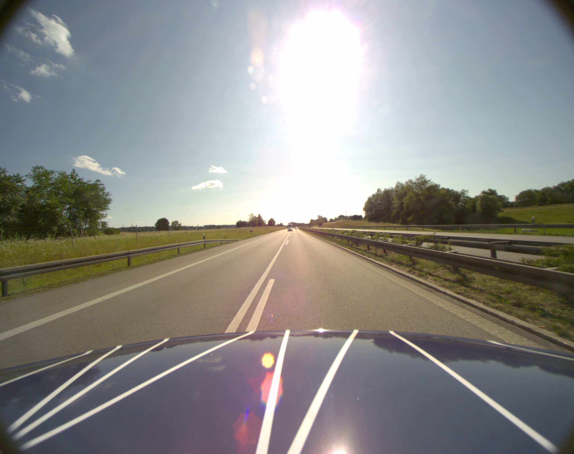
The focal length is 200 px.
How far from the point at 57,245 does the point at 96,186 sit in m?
36.4

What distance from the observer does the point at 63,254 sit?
10.9 meters

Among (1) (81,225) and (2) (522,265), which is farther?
(1) (81,225)

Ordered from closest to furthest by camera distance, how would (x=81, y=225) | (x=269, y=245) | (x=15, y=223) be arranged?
1. (x=269, y=245)
2. (x=15, y=223)
3. (x=81, y=225)

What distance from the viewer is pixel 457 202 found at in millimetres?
77892

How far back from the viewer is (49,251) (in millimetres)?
10817

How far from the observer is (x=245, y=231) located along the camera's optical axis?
51535mm

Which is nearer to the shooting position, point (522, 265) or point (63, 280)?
point (522, 265)

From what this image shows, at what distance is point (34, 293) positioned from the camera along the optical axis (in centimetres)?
600

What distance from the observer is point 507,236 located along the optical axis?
1523 cm

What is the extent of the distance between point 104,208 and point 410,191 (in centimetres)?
9200

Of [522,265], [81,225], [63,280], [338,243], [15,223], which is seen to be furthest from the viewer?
[81,225]

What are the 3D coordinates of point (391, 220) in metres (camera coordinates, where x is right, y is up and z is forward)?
(39.59, 3.44, 77.07)

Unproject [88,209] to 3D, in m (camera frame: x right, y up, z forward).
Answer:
(-39.04, 3.84, 39.36)

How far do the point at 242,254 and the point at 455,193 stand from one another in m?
95.7

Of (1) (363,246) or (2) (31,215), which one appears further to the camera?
(2) (31,215)

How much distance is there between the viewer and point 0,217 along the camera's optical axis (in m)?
23.4

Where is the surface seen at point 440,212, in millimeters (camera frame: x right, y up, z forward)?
(45733, 4987, 60516)

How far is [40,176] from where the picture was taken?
31974mm

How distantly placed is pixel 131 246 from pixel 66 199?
103ft

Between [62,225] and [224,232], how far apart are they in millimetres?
24088

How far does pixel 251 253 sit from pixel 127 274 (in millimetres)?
6384

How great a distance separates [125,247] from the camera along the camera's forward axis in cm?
1524
